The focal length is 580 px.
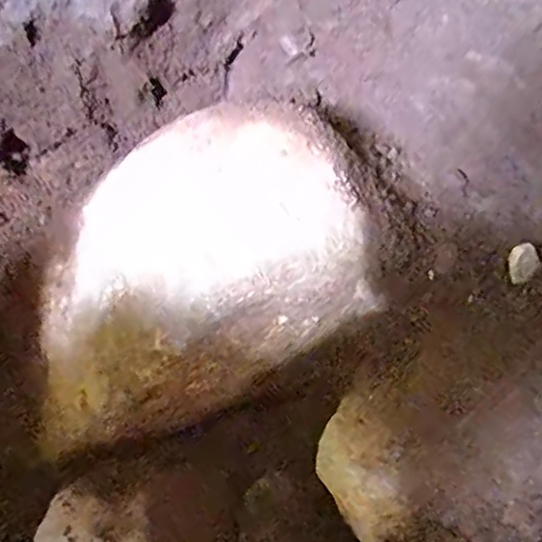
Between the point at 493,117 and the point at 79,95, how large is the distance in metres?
0.34

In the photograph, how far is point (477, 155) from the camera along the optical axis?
49.5cm

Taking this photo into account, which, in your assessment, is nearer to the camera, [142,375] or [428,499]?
[428,499]

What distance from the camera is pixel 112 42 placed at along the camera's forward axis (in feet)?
1.61

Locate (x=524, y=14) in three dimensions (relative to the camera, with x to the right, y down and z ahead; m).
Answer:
(0.171, -0.173, 0.420)

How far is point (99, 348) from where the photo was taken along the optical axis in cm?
44.2

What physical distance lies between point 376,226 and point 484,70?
0.468 ft

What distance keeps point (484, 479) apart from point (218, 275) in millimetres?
214

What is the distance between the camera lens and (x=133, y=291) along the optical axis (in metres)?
0.42

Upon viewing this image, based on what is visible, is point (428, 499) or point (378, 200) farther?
point (378, 200)

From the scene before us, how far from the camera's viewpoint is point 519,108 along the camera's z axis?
0.45 m

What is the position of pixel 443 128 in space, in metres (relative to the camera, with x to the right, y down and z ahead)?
(0.141, -0.117, 0.502)

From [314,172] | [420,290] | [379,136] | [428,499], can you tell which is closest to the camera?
[428,499]

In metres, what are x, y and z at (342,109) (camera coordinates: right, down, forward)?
(0.063, -0.143, 0.538)

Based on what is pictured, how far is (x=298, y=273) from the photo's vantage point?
1.316 ft

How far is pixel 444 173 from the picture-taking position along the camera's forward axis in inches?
20.12

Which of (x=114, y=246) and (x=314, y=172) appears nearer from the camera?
(x=314, y=172)

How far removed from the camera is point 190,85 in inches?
21.81

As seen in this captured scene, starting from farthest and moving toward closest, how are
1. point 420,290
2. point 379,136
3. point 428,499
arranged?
point 379,136, point 420,290, point 428,499

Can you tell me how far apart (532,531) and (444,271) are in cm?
19.7

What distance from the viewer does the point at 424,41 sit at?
47.4 cm

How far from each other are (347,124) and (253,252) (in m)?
0.20

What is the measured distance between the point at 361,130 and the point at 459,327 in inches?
7.90
